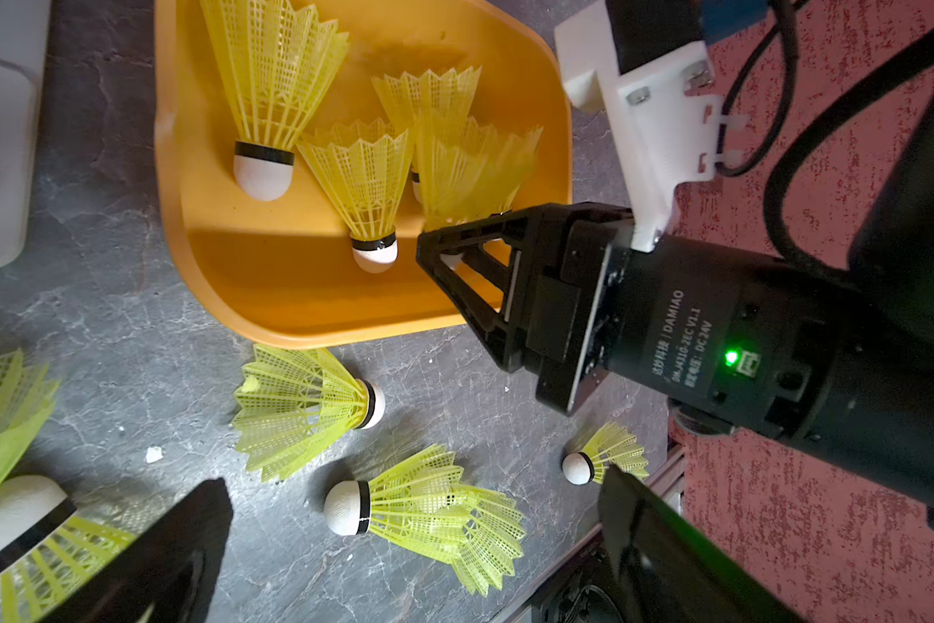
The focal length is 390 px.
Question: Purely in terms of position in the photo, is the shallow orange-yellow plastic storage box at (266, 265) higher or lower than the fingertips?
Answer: higher

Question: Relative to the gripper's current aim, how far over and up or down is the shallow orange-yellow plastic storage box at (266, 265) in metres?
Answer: 0.079 m left and 0.000 m up

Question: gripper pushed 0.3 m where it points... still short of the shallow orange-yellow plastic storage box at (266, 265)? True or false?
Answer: false

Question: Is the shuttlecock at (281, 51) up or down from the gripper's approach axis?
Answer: up

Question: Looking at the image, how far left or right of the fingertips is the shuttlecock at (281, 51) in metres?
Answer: 0.055 m left

